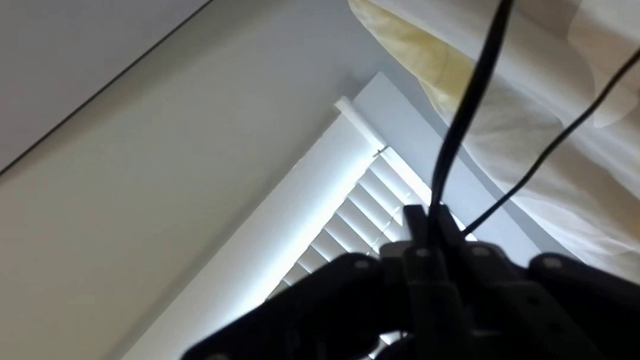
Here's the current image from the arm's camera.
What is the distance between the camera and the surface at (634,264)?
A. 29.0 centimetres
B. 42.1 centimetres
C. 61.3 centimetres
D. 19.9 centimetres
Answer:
C
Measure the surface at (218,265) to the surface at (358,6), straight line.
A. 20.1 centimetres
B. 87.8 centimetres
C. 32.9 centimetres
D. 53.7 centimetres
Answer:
D
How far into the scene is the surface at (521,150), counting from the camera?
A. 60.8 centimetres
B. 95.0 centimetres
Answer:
A
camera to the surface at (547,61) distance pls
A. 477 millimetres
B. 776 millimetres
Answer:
A
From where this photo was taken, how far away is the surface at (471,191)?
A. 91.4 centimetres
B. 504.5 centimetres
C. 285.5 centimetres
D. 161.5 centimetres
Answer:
A
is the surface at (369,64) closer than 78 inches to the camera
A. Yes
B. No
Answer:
A
